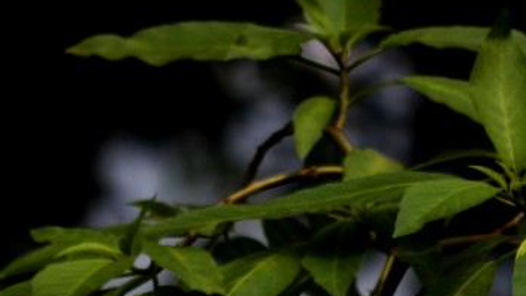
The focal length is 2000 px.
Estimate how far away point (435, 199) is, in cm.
163.8
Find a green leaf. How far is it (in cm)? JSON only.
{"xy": [301, 201], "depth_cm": 169.9}
